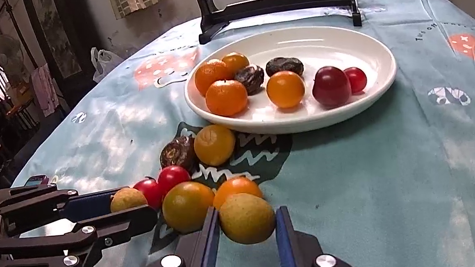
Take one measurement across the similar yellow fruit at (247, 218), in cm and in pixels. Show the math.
True span ~ 2.4 cm
Endpoints: (247, 193), (247, 244)
Span in pixels = 244 - 193 = 51 px
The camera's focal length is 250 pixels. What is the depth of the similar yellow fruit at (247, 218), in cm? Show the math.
Distance = focal length * true span / span in pixels = 250 * 2.4 / 51 = 11.8 cm
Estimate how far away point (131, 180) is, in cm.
25.6
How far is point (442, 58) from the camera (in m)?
0.25
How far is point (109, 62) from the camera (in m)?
1.12
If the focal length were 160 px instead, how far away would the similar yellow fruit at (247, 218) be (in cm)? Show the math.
Distance = focal length * true span / span in pixels = 160 * 2.4 / 51 = 7.5 cm
